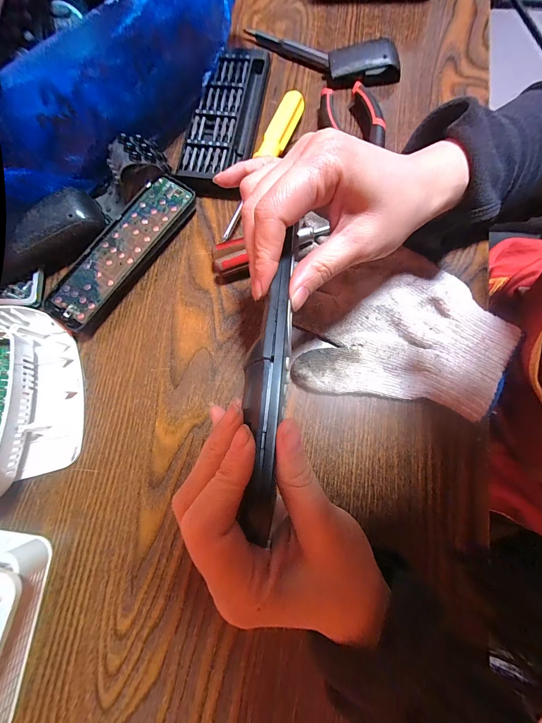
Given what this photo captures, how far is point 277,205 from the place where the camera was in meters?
0.129

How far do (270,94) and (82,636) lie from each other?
47.8cm

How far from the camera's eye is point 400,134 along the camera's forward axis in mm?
266

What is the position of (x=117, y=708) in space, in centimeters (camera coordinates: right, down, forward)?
(-9.7, 21.9, 17.0)

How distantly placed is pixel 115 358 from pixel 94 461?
0.082 metres

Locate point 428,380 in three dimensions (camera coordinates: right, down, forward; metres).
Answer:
(0.117, 0.015, 0.202)

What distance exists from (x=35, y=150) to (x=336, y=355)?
291mm

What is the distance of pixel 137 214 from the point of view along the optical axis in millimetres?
245

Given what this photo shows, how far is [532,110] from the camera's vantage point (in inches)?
7.18

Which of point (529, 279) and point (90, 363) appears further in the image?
point (529, 279)

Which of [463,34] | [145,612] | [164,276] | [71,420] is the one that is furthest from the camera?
[463,34]

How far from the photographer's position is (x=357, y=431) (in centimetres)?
20.8

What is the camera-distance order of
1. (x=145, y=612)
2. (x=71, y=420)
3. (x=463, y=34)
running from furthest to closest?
(x=463, y=34) → (x=71, y=420) → (x=145, y=612)

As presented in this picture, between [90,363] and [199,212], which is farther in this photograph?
[199,212]

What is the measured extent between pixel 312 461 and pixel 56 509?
0.631ft

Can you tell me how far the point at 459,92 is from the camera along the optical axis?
0.894 feet

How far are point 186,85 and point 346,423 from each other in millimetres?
329

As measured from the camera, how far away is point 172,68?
240 millimetres

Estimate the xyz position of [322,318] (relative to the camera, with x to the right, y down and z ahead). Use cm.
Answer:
(4.2, -3.4, 22.2)

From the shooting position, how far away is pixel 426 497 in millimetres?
195

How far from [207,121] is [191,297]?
17.1 centimetres

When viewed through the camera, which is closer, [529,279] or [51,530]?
[51,530]

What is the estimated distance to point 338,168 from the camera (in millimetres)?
127
